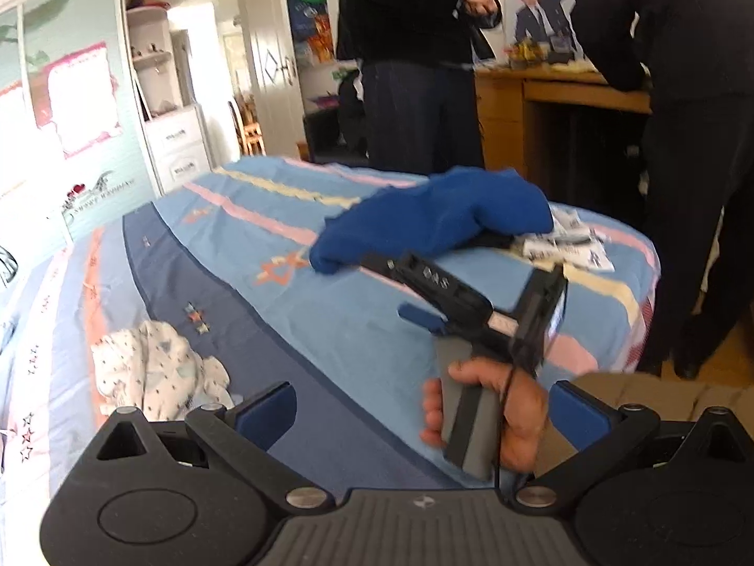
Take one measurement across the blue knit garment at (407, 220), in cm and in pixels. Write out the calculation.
Real span ≈ 39.2 cm
Endpoints: (317, 239), (542, 192)
Apparent span = √((542 − 317)² + (239 − 192)²) = 230 px
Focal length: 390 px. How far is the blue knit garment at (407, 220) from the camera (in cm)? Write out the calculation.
Distance from the camera = focal length × real span / apparent span = 390 × 39.2 / 230 = 66.5 cm
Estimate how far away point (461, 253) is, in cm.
64.1
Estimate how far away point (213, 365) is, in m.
0.43
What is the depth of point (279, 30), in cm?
224.0
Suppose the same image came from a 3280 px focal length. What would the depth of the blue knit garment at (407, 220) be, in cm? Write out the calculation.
Distance from the camera = focal length × real span / apparent span = 3280 × 39.2 / 230 = 559.0 cm
